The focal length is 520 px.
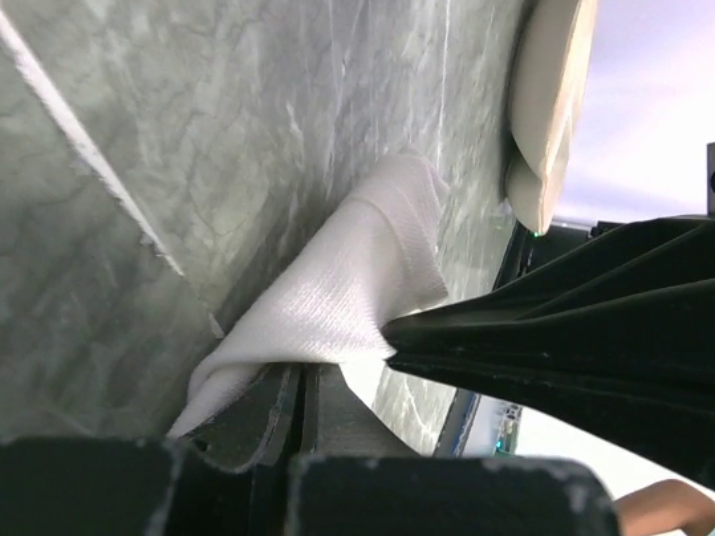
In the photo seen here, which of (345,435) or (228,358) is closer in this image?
(345,435)

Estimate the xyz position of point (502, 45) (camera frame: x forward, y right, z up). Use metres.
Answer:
(0.332, 0.089, 0.138)

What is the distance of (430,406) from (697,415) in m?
0.281

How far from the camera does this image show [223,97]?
112 millimetres

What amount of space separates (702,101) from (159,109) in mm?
775

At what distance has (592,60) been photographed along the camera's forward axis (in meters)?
0.697

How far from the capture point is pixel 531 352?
0.361ft

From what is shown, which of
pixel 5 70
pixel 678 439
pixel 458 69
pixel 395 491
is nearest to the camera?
pixel 395 491

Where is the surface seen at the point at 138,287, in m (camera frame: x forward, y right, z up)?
(0.100, -0.043, -0.004)

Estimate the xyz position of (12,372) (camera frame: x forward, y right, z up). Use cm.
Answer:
(7.9, -5.5, -1.7)

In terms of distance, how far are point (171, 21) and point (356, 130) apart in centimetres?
8.5

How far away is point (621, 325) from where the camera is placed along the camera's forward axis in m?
0.098

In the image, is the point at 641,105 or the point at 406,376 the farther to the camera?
the point at 641,105

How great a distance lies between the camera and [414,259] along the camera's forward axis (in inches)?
5.60

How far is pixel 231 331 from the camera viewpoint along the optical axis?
125 millimetres

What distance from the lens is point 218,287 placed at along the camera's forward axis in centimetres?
12.3

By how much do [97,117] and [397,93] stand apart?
134 millimetres

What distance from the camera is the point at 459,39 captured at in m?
0.254

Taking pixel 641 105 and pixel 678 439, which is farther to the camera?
pixel 641 105

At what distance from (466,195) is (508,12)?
11.7cm

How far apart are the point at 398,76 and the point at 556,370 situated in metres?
0.129

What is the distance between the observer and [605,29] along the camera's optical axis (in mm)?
661

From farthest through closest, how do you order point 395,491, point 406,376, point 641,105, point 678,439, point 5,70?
point 641,105
point 406,376
point 678,439
point 5,70
point 395,491
